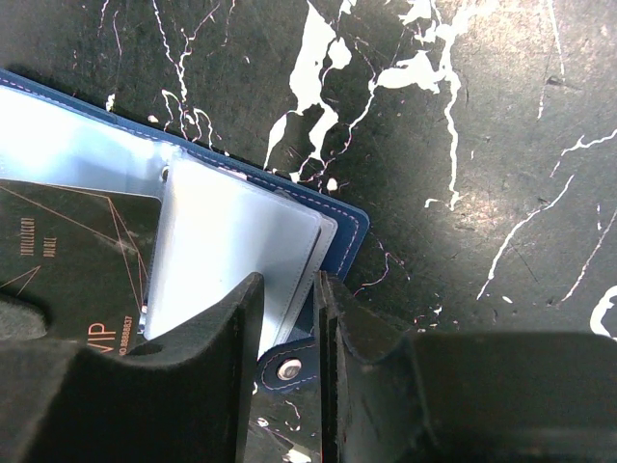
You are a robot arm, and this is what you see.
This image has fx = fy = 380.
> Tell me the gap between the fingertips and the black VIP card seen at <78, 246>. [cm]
7.5 cm.
